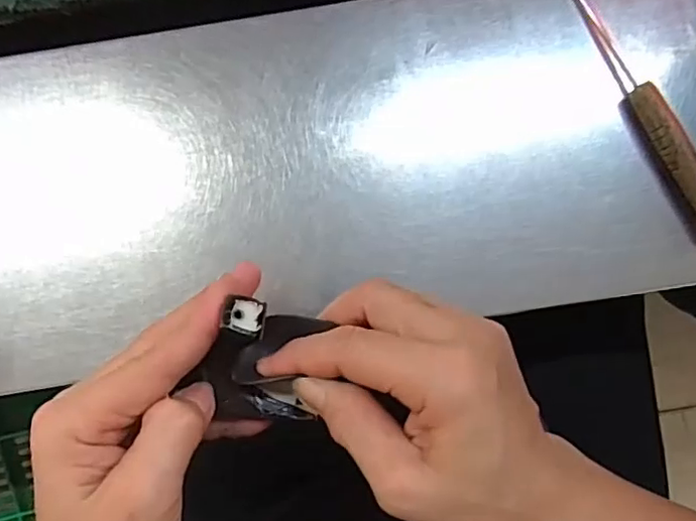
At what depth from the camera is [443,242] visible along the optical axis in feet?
1.179

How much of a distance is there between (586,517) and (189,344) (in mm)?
169

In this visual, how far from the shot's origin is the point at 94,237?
35.5 cm

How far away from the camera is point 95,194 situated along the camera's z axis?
358mm

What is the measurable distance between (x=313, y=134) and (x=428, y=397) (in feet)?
0.673

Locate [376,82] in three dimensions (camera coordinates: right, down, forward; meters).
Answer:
(0.017, -0.103, 0.370)

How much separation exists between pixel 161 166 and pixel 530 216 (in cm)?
21.9

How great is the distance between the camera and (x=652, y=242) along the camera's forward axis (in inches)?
14.32

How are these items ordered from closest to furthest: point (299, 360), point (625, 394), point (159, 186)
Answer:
point (299, 360)
point (159, 186)
point (625, 394)

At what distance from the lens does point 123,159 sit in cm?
36.0

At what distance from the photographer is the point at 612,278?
0.362 m

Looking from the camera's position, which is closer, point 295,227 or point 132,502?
point 132,502

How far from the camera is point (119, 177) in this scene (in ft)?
1.179

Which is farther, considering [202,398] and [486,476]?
[202,398]

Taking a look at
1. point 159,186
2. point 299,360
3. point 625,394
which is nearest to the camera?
point 299,360

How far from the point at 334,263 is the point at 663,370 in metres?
1.217

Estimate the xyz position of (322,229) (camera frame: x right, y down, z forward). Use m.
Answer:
(-0.016, -0.017, 0.361)

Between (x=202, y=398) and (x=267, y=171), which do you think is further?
(x=267, y=171)

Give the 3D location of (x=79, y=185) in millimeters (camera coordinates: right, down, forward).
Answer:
(-159, -42, 359)

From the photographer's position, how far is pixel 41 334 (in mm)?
347

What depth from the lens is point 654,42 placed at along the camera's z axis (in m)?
0.379

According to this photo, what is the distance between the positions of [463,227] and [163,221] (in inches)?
6.97

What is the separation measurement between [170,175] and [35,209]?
3.26 inches
